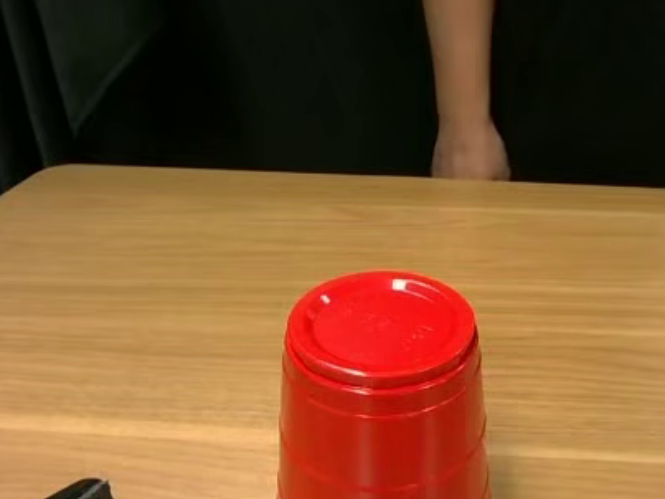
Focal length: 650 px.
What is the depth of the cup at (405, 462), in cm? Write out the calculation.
Physical size ≈ 6.8 cm
Endpoints: (279, 462), (485, 462)
Size in pixels = 485 - 279 = 206 px
Distance from the camera = focal length * physical size / size in pixels = 650 * 6.8 / 206 = 21.5 cm
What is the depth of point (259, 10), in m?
0.603
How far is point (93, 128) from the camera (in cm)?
66.3
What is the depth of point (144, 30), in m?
0.614
